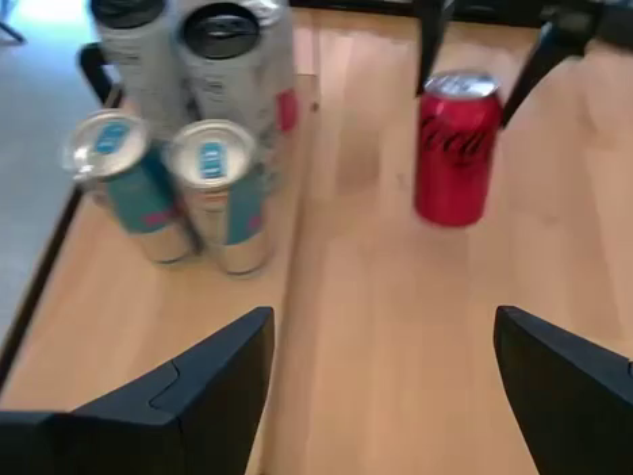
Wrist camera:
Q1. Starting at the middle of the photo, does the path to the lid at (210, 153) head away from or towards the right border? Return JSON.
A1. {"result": "away from"}

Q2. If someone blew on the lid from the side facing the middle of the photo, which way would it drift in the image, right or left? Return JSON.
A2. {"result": "left"}

